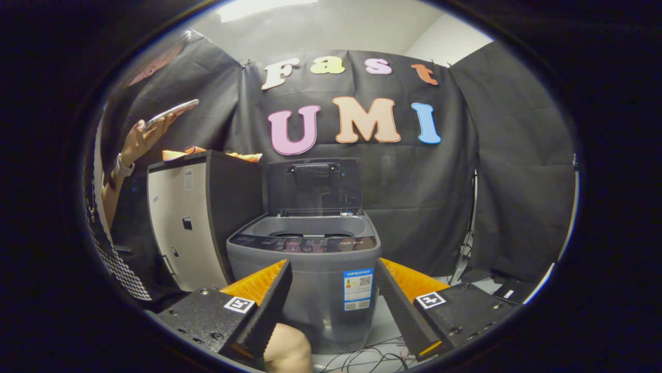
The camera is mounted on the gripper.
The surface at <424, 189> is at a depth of 72.3 centimeters.
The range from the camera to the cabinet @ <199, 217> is 32.6 centimeters.
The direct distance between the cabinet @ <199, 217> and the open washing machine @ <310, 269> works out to 31.7 centimeters.
